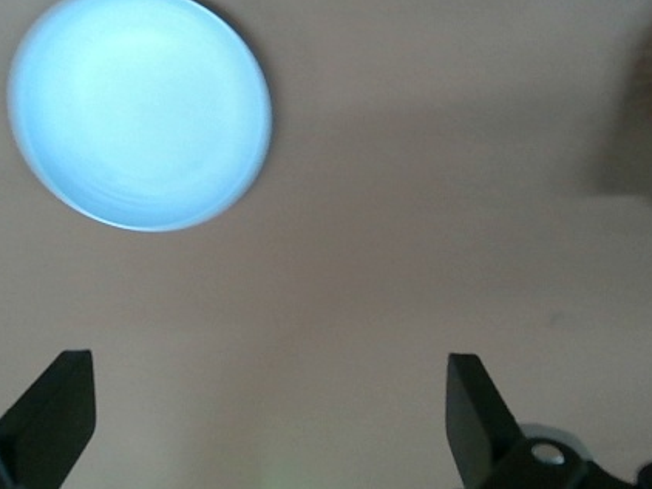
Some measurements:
1. Suppose you drive the end effector forward by 60 centimeters. Would you still come up short of the blue plate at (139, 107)?
No
2. Gripper needs to go left or right to reach the blue plate?
left
